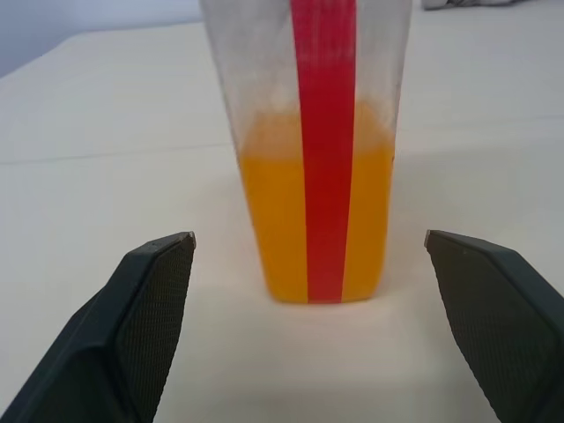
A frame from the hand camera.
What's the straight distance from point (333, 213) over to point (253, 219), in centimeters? approximately 2.6 cm
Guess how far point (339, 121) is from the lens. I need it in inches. approximately 3.3 in
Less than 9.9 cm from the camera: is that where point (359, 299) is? no
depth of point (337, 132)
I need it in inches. approximately 3.4 in
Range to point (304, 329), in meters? approximately 0.117 m
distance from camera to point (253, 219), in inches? approximately 4.3 in
